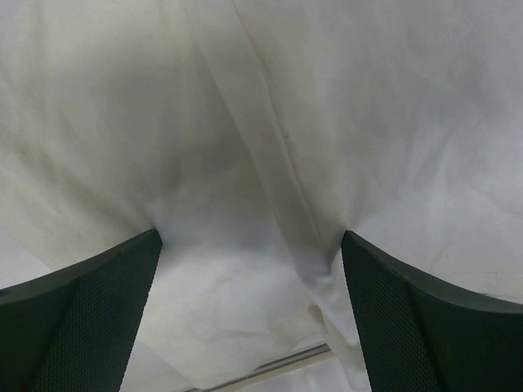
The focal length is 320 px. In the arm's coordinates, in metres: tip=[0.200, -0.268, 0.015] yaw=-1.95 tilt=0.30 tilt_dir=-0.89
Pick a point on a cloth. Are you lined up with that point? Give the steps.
Cloth: at (270, 122)
Going straight down, the gripper lands at: (247, 228)
Gap right in the picture ~ 0.009 m
Gap up in the picture ~ 0.053 m
Picture right, in the arm's axes = (cos(yaw), sin(yaw)) = (cos(-1.95), sin(-1.95)) = (-0.370, -0.929)
Picture up, in the arm's axes = (-sin(yaw), cos(yaw)) = (0.929, -0.370)
Move = gap right * picture right + gap up * picture up = 0.009 * (-0.370, -0.929) + 0.053 * (0.929, -0.370) = (0.046, -0.028) m
New position = tip + move = (0.200, -0.268) + (0.046, -0.028) = (0.246, -0.296) m
Length of the move = sqrt(0.046**2 + (-0.028)**2) = 0.054 m
Lined up (within 0.02 m)? 0.054 >= 0.02, so no
